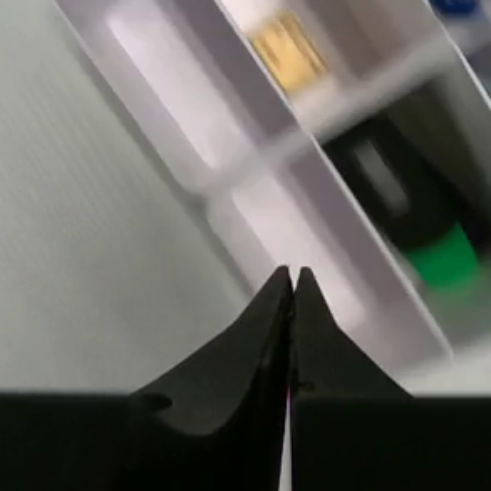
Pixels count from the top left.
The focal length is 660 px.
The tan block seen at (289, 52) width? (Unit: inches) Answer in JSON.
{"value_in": 1}
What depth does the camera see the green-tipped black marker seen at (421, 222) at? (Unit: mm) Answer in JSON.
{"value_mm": 255}
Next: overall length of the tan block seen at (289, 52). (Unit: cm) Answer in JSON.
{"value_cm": 3}
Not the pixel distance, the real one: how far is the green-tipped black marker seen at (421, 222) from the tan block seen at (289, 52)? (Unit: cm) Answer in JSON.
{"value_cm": 10}
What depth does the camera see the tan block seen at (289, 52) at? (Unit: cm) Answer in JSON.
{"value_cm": 29}
